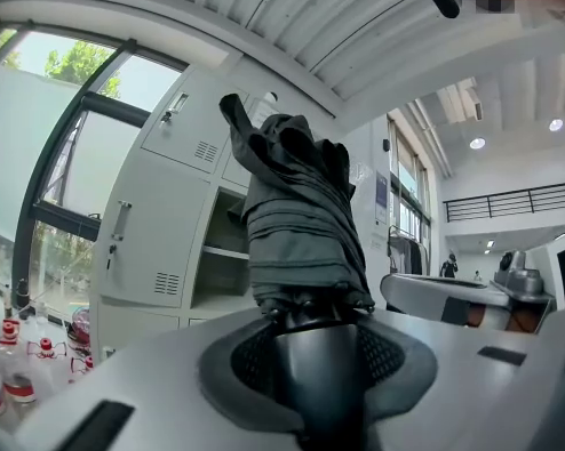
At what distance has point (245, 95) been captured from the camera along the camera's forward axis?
0.64m

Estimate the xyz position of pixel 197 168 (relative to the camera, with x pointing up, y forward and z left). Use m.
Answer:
(0.187, 0.547, 0.289)

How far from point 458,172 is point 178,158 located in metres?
7.86

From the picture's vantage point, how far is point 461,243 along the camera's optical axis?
391.1cm

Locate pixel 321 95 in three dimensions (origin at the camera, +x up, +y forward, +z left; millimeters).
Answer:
(1286, 1408, -345)

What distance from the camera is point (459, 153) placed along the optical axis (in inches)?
152.77

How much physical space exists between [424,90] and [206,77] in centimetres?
158.5

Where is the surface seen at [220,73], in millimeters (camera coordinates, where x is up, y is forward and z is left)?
(1097, 1003, 501)

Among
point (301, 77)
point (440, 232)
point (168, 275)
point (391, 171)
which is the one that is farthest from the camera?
point (440, 232)

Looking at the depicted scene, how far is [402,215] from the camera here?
3.02 metres

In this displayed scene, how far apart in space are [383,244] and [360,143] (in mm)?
1314

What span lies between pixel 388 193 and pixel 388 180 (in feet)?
0.68

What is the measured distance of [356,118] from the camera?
1465 millimetres

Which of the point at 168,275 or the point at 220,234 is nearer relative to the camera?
the point at 168,275

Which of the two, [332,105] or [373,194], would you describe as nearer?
[332,105]

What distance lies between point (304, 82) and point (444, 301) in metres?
1.83

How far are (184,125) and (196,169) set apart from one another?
17.2cm

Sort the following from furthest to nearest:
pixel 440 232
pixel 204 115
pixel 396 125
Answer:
1. pixel 440 232
2. pixel 396 125
3. pixel 204 115

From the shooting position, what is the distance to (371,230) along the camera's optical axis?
1759 mm

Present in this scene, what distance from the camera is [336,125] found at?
163.3cm

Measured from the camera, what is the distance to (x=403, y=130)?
11.650 feet

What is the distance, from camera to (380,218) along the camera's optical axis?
1885 mm

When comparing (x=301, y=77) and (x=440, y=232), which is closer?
(x=301, y=77)
